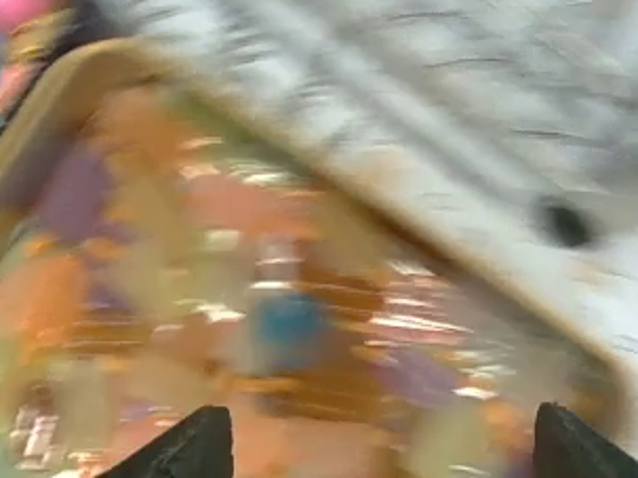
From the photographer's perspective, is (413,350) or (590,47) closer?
(413,350)

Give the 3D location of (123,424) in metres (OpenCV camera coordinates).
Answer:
(-0.060, 0.058, 0.257)

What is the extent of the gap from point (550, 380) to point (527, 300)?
2.7 centimetres

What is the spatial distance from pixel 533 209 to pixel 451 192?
0.093 ft

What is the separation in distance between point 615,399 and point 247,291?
0.124 m

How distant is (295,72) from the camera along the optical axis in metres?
0.280

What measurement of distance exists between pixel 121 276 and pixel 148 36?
80 mm

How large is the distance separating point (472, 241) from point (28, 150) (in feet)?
0.461

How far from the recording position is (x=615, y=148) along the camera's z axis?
278mm

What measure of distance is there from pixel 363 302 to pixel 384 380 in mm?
25

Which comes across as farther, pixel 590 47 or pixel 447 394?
pixel 590 47

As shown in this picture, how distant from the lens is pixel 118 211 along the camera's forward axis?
0.859 ft

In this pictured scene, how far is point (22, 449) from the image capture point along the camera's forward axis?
0.258 metres

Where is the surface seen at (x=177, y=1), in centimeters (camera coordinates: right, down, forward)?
(-4.5, -7.7, 28.2)

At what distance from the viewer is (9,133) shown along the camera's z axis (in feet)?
0.832

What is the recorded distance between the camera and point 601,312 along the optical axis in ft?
0.896

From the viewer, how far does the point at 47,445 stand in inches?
10.16

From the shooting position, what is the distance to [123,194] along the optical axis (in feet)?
0.859

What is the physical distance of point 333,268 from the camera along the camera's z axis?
259 mm

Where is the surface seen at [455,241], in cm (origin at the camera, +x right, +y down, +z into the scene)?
(4.6, 0.1, 27.5)

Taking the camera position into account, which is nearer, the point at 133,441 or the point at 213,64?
the point at 133,441
